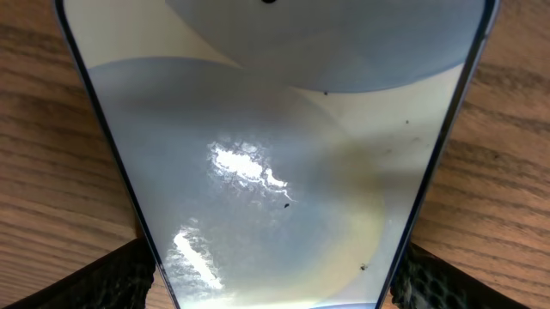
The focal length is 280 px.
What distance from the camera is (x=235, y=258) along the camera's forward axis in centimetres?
8.9

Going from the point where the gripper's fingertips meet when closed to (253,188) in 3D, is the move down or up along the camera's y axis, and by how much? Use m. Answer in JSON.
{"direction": "up", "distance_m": 0.025}

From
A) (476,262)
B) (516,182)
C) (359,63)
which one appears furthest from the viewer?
(476,262)

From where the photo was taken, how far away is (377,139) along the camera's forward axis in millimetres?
68

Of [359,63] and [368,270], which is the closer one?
[359,63]

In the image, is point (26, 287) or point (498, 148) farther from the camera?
point (26, 287)

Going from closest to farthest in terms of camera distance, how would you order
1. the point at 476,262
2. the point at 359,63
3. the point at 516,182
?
1. the point at 359,63
2. the point at 516,182
3. the point at 476,262

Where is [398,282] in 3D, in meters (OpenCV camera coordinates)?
(0.044, 0.046, 0.099)

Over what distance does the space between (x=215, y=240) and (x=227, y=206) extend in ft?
0.048

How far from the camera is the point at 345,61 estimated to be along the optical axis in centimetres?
5.8

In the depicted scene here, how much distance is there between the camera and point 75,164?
0.077 meters

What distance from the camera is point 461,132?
2.74 inches

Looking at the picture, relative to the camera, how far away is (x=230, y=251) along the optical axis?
0.088 meters

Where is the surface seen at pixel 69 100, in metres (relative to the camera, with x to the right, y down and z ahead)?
(-0.049, -0.013, 0.066)

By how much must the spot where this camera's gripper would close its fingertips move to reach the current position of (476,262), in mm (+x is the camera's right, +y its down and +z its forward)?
(72, 5, 3)

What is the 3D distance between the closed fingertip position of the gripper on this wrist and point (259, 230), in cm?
1.7

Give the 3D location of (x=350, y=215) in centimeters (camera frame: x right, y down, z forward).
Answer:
(2.1, 1.7, 8.0)

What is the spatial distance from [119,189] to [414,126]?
0.269 feet

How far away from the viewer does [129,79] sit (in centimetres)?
6.0

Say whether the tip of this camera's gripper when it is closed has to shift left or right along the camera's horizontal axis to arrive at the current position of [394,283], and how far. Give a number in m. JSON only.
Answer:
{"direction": "right", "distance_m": 0.043}

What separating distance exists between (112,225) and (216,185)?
1.69 inches

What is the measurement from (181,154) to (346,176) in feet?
0.140

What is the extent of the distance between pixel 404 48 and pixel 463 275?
6.0 centimetres

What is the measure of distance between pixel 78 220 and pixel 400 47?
0.342ft

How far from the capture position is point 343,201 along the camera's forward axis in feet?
0.254

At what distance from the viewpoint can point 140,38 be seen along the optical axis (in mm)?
56

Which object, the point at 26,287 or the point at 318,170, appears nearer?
the point at 318,170
